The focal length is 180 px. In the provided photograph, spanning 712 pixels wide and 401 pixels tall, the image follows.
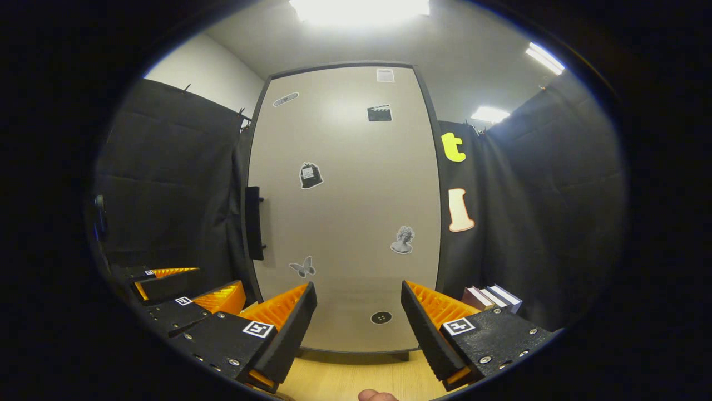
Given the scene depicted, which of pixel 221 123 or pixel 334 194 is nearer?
pixel 334 194

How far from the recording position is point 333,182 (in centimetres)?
30.0

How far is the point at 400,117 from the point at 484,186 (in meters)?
0.86

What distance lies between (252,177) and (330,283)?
282 millimetres

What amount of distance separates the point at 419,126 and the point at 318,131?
0.19 meters

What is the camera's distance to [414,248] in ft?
0.93

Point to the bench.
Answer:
[339, 379]

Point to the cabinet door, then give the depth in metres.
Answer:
(345, 223), 0.297 metres

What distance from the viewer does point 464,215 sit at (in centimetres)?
90.5

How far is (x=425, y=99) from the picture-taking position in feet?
0.93

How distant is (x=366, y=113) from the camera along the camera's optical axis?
0.30 meters

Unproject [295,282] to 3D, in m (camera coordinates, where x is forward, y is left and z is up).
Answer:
(0.302, 0.122, -0.172)

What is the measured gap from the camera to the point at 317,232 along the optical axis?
301 mm

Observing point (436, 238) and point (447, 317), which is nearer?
point (447, 317)

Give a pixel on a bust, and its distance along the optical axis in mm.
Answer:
(403, 240), 287 mm

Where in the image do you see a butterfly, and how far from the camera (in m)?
(302, 268), 0.302 m

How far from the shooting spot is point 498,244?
2.157 ft

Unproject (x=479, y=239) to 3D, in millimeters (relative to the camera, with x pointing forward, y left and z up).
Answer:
(794, -673, -216)

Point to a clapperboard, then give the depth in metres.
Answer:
(380, 113), 0.295 metres

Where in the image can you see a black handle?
(253, 223)

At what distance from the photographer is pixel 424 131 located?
284 mm

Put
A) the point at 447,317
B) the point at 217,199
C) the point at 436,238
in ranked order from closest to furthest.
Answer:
the point at 447,317
the point at 436,238
the point at 217,199

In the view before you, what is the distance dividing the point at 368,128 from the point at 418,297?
11.87 inches
